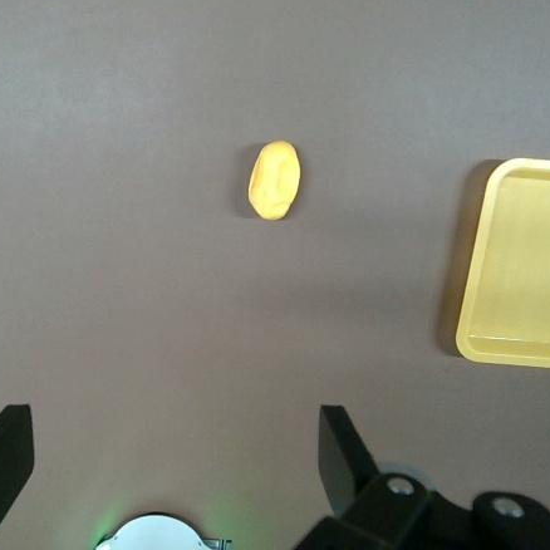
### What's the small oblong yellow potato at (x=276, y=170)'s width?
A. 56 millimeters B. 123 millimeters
A

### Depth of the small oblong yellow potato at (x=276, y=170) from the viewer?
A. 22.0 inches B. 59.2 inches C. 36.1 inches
A

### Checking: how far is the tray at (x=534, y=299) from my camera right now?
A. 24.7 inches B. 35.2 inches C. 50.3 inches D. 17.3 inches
A

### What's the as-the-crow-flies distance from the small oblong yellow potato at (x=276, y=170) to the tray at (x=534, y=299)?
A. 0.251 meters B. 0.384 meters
B

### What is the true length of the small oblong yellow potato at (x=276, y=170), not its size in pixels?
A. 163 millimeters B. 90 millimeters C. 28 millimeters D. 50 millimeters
B

